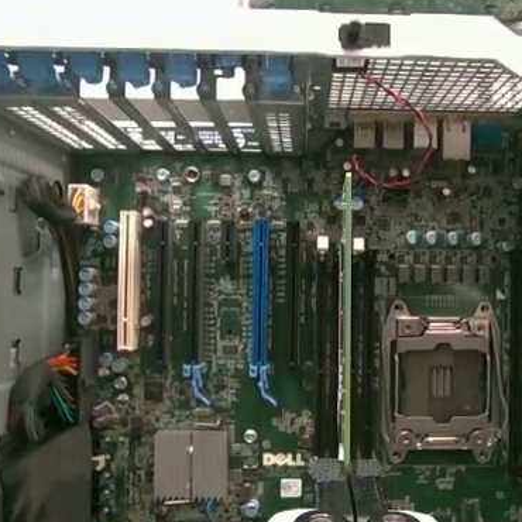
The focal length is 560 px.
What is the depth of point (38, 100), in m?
0.252
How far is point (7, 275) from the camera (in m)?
0.284
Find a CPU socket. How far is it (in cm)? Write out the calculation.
Pixel: (440, 395)
Opposite edges: (442, 318), (442, 449)
Size in pixels = 449 - 318 = 131 px
True size ≈ 8.3 cm
Depth = focal length · true size / size in pixels = 560 · 8.3 / 131 = 35.5 cm
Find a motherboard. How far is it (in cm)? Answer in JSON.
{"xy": [294, 312], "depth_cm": 34.7}
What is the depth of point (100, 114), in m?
0.277
